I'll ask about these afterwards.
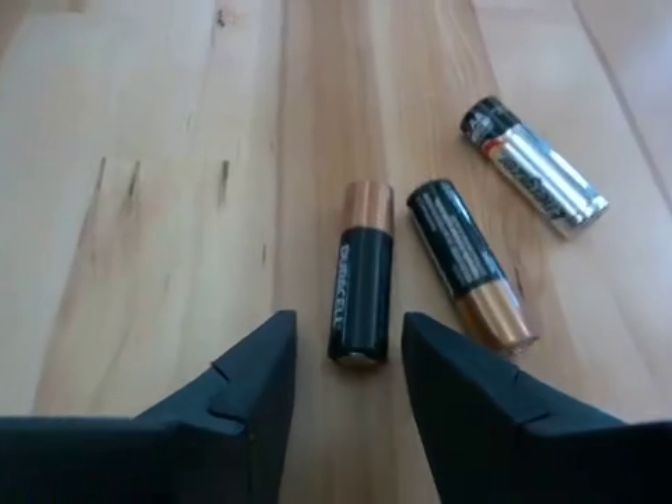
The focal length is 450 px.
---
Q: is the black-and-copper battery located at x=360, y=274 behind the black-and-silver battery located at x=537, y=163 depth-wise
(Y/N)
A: N.
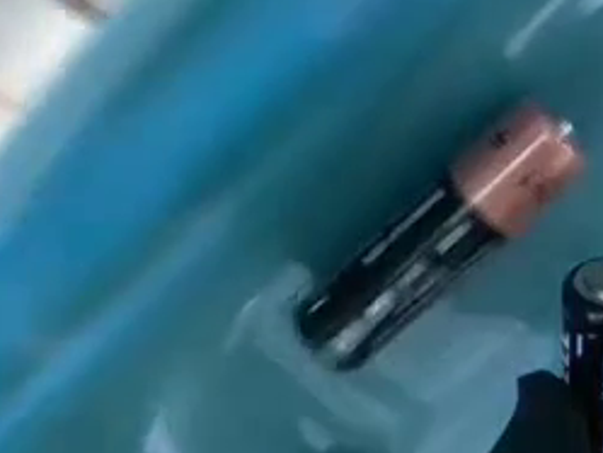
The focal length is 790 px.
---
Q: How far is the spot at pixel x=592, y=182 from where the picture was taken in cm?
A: Approx. 11.0 cm.
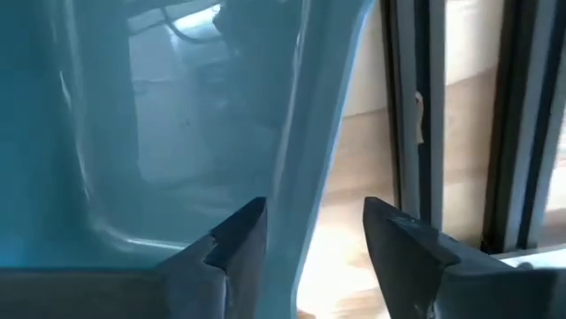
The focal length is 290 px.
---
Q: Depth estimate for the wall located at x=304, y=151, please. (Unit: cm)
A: Approx. 15.7 cm.
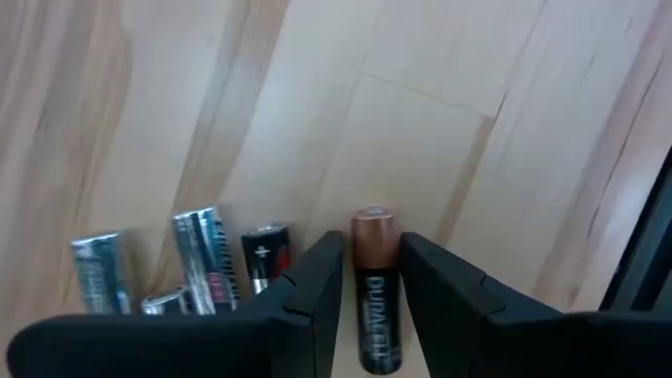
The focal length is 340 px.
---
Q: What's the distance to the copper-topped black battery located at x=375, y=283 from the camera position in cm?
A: Approx. 9.1 cm.
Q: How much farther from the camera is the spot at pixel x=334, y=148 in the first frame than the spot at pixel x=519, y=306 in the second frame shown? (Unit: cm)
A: 2.5 cm.
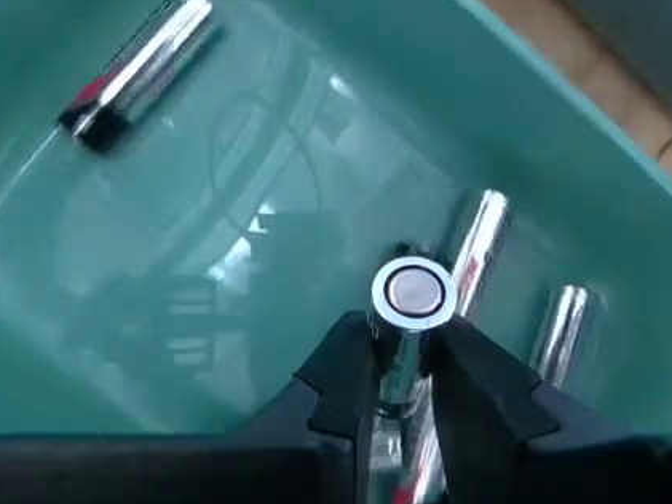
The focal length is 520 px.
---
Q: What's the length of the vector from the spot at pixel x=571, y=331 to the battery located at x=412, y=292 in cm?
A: Approx. 8.5 cm.
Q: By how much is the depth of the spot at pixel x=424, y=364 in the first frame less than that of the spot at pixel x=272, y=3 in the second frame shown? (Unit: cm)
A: 2.7 cm.
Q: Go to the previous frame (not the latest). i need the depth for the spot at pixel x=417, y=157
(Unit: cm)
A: Approx. 9.2 cm.
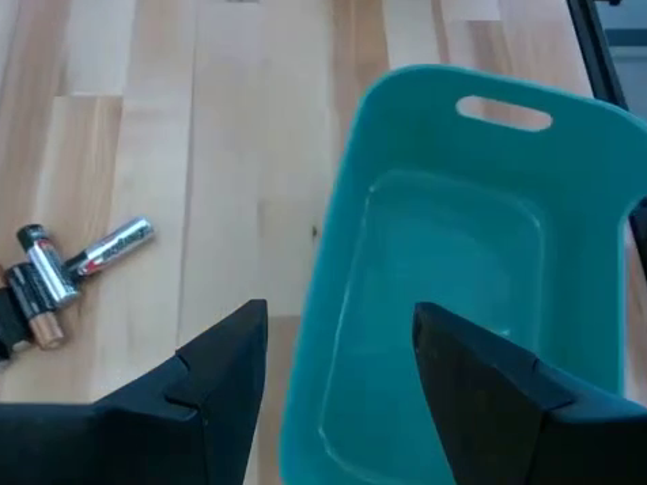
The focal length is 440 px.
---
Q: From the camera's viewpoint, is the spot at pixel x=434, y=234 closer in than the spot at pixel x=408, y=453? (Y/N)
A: N.
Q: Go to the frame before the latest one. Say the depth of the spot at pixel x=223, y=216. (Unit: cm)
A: Approx. 14.5 cm.
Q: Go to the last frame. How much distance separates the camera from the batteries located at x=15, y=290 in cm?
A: Approx. 22.2 cm.
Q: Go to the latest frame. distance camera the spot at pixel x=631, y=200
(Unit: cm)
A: Approx. 21.7 cm.
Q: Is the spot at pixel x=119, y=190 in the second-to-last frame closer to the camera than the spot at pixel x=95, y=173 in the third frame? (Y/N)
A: Y.
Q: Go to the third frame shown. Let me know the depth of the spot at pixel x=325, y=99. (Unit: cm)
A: Approx. 14.4 cm.
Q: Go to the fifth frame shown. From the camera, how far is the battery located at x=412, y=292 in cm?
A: Approx. 8.7 cm.
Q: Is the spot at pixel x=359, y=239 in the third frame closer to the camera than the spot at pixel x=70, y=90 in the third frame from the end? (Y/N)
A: N.
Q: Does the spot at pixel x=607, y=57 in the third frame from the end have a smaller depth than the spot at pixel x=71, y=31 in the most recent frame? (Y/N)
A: Y.
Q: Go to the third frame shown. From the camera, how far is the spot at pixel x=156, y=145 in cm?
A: Approx. 15.7 cm.
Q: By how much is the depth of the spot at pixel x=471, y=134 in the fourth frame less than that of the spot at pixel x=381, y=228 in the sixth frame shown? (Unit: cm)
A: 17.3 cm.
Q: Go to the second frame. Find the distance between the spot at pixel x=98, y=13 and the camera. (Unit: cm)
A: Approx. 12.5 cm.
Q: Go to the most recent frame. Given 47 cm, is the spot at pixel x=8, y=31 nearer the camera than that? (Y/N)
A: Y.
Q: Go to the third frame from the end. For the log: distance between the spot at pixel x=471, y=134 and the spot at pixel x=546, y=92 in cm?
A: Approx. 2.2 cm.
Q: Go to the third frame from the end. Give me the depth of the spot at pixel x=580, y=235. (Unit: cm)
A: Approx. 9.4 cm.
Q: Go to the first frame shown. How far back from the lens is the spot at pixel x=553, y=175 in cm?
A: Approx. 13.1 cm.
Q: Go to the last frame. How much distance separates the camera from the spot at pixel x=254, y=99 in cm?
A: Approx. 28.7 cm.
